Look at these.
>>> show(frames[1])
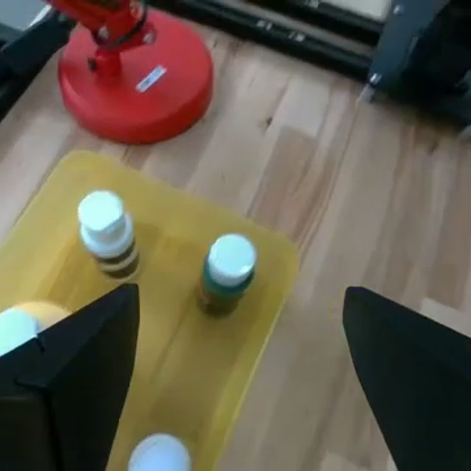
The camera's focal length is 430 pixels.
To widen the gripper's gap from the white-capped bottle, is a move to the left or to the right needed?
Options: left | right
right
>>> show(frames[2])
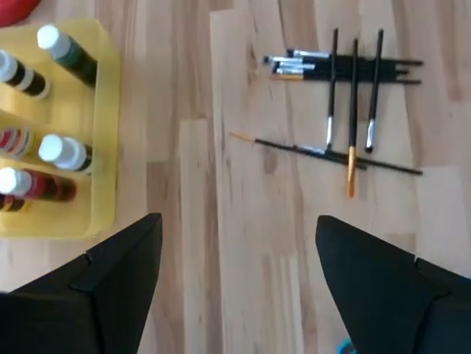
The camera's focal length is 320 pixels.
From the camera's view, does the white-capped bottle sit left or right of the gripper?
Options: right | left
left
